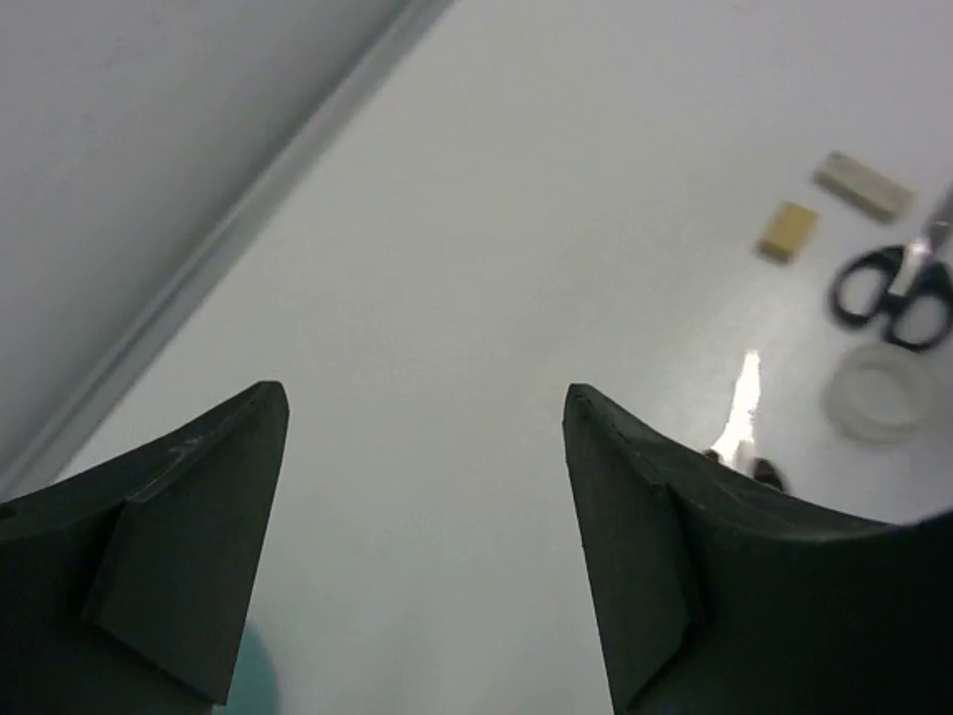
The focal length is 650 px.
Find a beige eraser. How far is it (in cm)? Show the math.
Position in the image: (786, 233)
Edges: (773, 256), (801, 207)
Apparent span = sqrt((801 - 773)^2 + (256 - 207)^2) = 56 px
Actual span: about 3.5 cm
Depth = focal length * actual span / apparent span = 650 * 3.5 / 56 = 40.6 cm
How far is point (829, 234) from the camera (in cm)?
39.9
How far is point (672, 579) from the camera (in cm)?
7.8
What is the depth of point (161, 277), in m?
0.536
